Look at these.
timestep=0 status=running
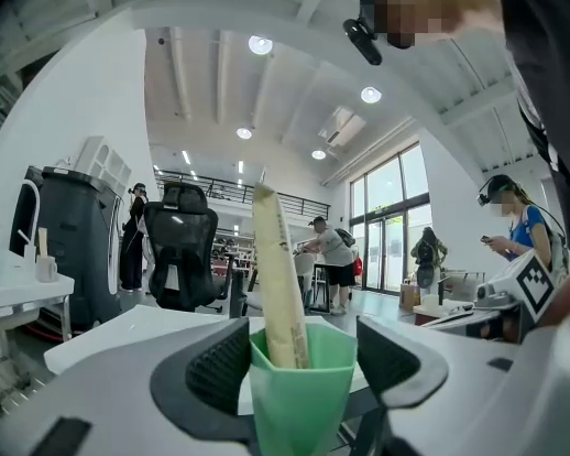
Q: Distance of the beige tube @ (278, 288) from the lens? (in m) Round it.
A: 0.1 m
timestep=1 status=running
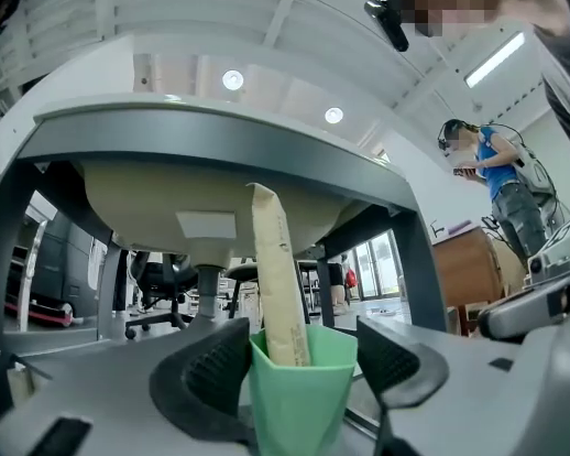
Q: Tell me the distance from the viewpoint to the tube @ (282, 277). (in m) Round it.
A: 0.1 m
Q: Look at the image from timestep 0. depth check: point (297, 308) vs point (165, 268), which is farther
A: Point (165, 268)
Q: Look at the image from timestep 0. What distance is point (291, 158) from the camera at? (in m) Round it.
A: 6.5 m
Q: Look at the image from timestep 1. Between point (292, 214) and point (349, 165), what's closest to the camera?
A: Point (349, 165)
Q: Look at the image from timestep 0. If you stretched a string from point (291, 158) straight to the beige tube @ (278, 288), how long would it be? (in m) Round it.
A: 7.0 m
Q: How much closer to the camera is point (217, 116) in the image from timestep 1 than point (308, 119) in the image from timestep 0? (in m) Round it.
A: 4.8 m
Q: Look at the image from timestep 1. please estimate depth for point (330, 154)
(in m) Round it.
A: 0.2 m
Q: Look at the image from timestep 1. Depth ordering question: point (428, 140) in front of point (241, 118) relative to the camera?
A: No
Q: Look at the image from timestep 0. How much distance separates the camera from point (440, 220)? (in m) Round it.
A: 2.6 m
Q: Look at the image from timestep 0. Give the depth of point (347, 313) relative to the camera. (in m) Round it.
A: 2.2 m
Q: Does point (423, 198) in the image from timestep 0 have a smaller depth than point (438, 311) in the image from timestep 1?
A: No
